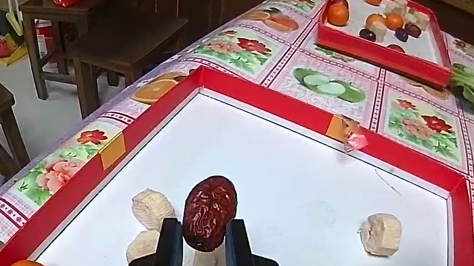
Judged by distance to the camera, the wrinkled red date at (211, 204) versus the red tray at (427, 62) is closer.
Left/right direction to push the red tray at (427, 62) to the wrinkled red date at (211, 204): left.
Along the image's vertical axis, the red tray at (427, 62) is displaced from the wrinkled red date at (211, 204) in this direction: up.
